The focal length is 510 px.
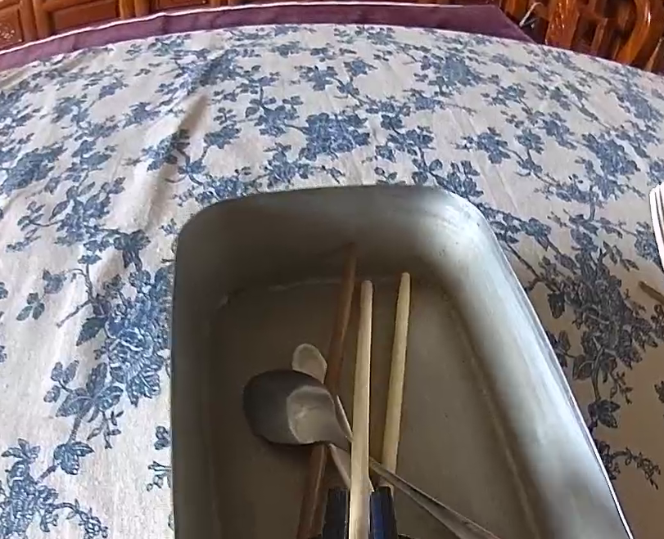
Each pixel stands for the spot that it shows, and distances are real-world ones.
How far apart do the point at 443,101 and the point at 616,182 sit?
0.509ft

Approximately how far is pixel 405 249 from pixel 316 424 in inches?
3.66

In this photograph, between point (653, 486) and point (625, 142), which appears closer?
point (653, 486)

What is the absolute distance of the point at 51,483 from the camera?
16.5cm

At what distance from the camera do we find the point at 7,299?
0.775 ft

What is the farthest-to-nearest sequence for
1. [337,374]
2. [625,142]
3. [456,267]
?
[625,142] → [456,267] → [337,374]

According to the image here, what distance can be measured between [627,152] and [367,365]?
0.345 m

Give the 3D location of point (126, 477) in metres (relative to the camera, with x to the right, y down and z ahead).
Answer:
(-0.081, 0.076, 0.170)

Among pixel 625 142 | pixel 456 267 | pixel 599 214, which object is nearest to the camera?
pixel 456 267

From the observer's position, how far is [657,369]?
21.5cm

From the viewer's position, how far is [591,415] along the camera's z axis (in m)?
0.195

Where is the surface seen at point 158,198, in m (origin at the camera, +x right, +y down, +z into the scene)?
(-0.105, -0.047, 0.295)

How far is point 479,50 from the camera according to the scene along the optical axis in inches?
20.73

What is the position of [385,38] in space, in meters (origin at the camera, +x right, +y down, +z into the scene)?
(0.055, -0.264, 0.527)

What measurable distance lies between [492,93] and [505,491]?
14.61 inches

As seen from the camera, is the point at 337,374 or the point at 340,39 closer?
the point at 337,374

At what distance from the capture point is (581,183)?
333 millimetres

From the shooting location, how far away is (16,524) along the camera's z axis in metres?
0.151

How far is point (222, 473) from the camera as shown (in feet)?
0.562

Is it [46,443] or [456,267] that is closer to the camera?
[46,443]

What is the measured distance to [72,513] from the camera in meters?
0.157

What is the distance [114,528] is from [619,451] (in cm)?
21.0

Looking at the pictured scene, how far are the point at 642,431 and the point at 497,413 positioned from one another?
75 millimetres
